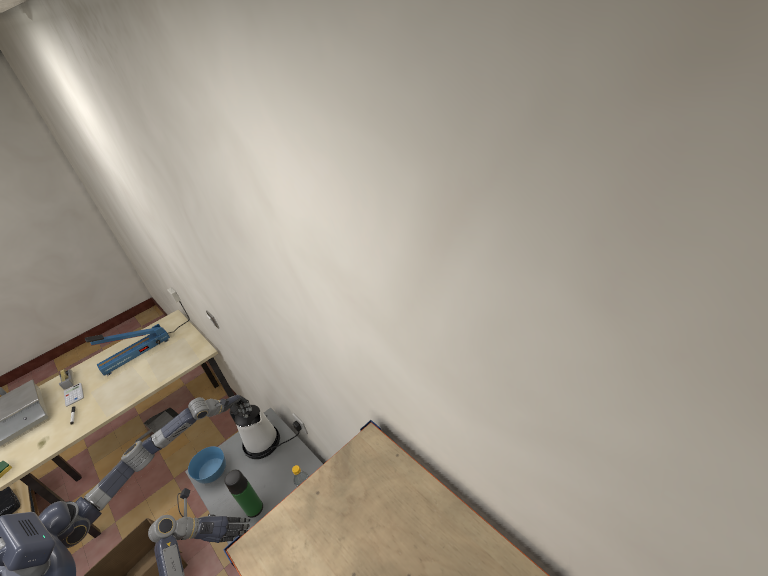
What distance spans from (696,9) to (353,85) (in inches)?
14.12

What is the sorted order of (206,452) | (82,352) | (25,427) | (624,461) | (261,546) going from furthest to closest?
(82,352), (25,427), (206,452), (261,546), (624,461)

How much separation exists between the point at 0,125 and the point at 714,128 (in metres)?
4.636

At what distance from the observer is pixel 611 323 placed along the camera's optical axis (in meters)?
0.426

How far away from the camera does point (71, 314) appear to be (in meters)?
4.204

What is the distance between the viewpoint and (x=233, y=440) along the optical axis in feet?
6.991

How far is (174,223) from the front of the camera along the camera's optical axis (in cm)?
175.8

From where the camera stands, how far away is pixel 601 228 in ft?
1.252

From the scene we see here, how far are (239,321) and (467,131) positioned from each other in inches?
61.60

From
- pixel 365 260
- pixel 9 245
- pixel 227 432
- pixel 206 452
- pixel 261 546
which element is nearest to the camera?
pixel 365 260

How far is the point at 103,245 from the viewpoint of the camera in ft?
13.694

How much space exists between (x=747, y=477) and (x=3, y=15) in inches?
134.92

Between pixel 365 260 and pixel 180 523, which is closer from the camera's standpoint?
pixel 365 260

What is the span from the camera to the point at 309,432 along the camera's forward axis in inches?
75.71

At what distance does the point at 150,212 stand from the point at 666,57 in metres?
2.198

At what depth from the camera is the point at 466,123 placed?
1.415ft

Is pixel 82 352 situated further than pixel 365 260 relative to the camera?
Yes

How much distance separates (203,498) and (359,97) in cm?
197.2

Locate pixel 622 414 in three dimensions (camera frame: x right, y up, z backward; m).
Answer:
(0.266, -0.141, -0.477)

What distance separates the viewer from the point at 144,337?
113.66 inches

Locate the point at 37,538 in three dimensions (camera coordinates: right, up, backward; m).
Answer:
(-0.984, -0.711, -1.214)

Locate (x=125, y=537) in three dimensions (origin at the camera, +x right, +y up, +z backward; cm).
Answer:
(-148.1, -142.9, -244.9)
